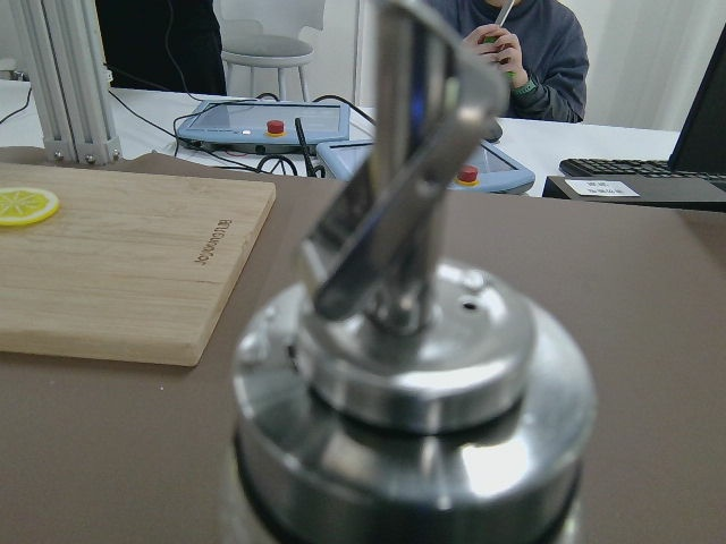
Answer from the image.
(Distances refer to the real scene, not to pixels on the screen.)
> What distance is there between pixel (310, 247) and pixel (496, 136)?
~95.0 centimeters.
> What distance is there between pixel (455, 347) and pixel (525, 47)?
~141.4 centimeters.
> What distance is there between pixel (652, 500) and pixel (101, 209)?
~42.8 centimeters.
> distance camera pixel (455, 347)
~13.0 centimeters.
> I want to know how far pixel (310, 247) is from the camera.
~13.8 centimeters.
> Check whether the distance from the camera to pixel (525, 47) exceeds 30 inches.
Yes.
